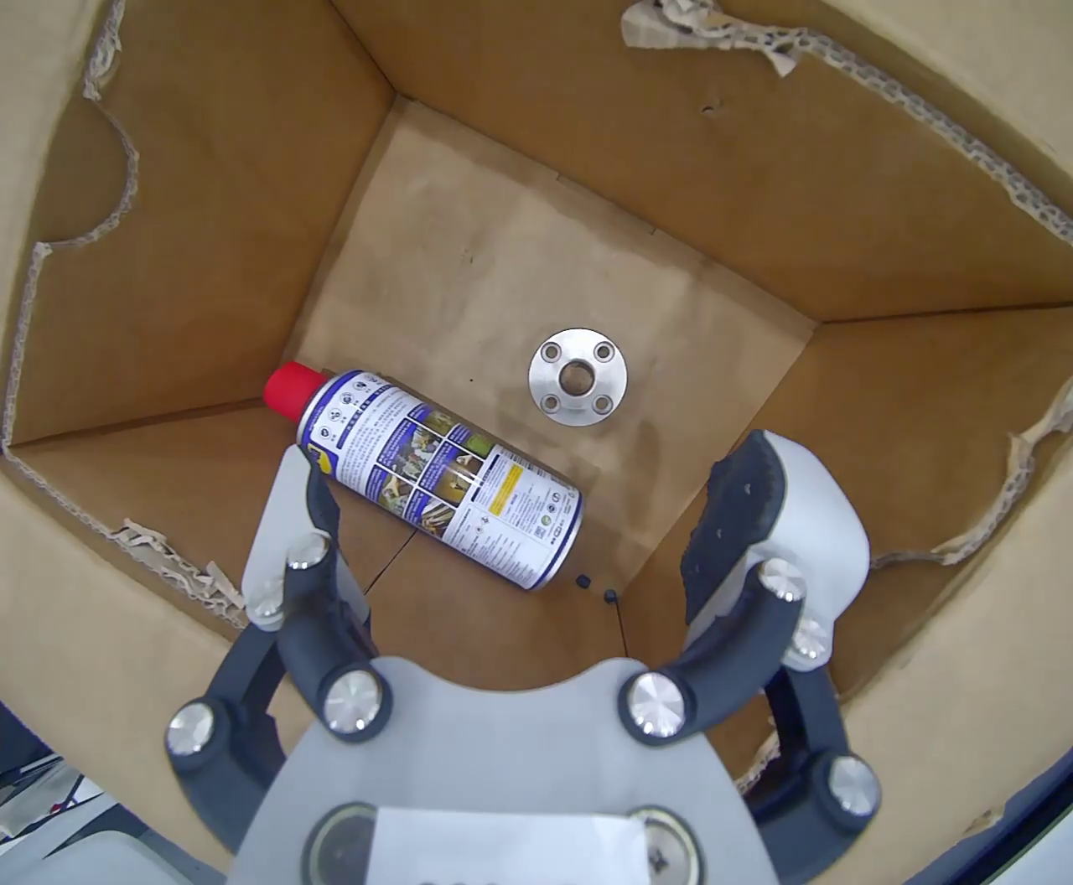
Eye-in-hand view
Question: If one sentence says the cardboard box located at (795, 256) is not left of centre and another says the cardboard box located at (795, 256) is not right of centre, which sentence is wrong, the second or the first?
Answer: The second.

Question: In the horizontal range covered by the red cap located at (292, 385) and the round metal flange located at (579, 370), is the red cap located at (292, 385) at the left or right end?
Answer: Left.

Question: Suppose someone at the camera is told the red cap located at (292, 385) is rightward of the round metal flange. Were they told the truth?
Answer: No.

